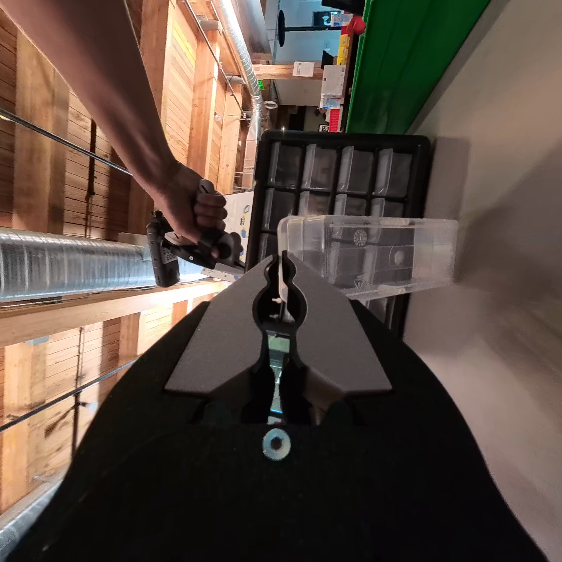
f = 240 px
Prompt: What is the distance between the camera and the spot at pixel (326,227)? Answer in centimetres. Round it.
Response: 15 centimetres.

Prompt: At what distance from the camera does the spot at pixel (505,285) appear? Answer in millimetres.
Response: 145 millimetres.

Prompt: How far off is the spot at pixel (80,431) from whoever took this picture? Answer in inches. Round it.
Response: 118 inches.

